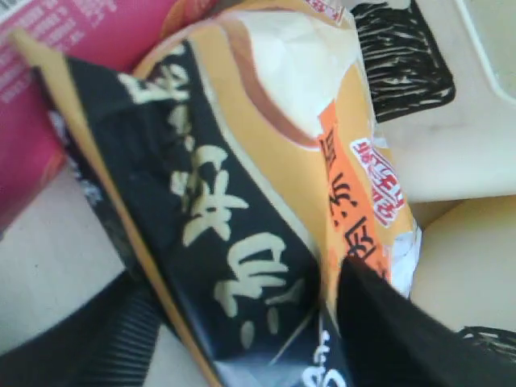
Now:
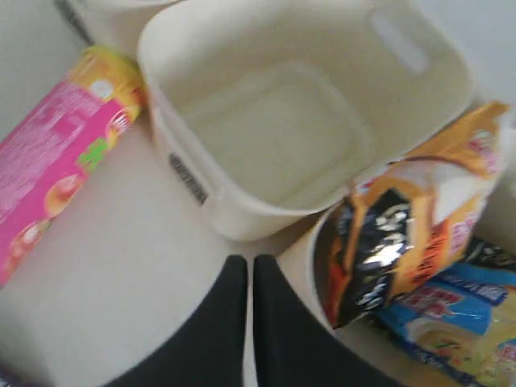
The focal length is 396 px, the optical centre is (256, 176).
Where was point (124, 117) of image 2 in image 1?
out of view
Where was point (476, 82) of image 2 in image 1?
out of view
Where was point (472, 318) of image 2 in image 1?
out of view
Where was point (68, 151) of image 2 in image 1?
out of view
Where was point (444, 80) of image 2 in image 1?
out of view
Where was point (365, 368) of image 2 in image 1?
on the gripper
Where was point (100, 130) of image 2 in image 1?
out of view
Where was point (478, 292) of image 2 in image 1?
out of view
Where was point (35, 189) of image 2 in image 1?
out of view
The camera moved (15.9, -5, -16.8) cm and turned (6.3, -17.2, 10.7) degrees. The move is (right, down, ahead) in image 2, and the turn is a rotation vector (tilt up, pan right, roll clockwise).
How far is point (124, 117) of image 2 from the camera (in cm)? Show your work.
Match in image 1: out of view, so can't triangulate
Estimated depth ≈ 34.1 cm
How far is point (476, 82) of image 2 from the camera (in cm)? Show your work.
Match in image 1: out of view, so can't triangulate
Estimated depth ≈ 33.7 cm
